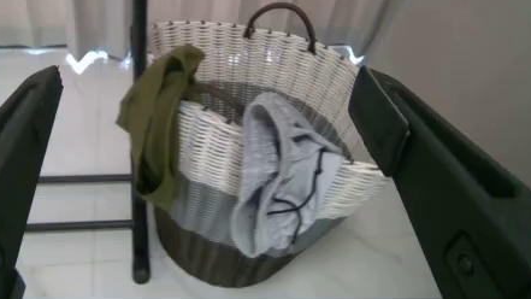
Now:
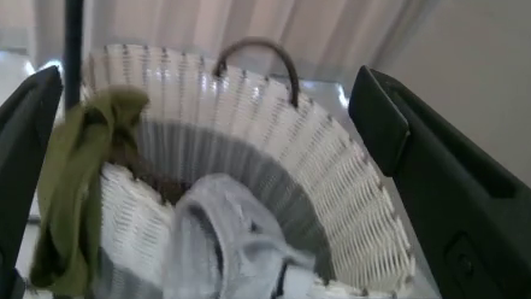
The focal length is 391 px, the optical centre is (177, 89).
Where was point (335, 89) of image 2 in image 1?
[344, 50]
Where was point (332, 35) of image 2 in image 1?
[337, 2]
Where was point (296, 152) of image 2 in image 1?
[319, 92]
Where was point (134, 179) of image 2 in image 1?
[205, 109]
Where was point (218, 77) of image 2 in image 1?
[248, 39]
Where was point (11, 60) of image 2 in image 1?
[54, 55]
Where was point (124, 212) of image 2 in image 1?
[199, 137]
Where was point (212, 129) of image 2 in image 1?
[246, 84]
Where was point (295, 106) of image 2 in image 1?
[314, 54]
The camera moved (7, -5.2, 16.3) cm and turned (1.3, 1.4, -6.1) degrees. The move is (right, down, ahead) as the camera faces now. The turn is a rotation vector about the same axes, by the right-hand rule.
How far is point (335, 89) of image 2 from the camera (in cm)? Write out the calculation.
Match in image 1: (344, 50)
Lens distortion: small
Without the rotation = (344, 50) rotated by (-1.3, -1.4, 6.1) degrees = (335, 77)
Shift in y = 77 - 89 = -12 px
Pixels from centre = 77 - 89 = -12 px
Depth = (focal length * move down - pixels from centre * move ahead) / shift = (391 * (-5.2) - (-12) * 16.3) / (-12) = (-2033.2 - (-195.6)) / (-12) = -1837.6 / (-12) = 153.1 cm
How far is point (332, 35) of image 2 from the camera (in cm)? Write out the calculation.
Match in image 1: (337, 2)
Lens distortion: small
Without the rotation = (337, 2) rotated by (-1.3, -1.4, 6.1) degrees = (333, 29)
Shift in y = 29 - 35 = -6 px, too small to triangulate
Depth by eye ~ 142.5 cm
